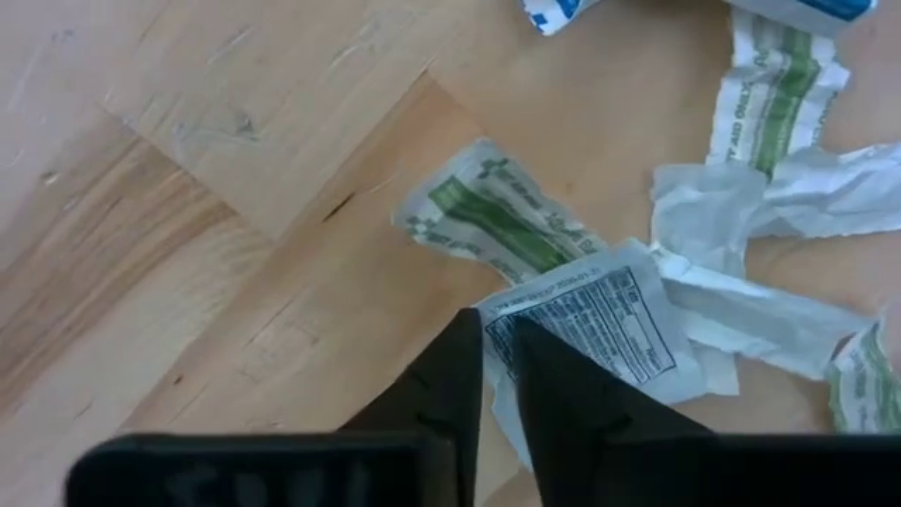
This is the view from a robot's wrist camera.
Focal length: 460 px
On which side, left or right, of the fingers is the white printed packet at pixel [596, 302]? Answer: right
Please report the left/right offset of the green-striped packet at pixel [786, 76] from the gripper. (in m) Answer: 0.044m right
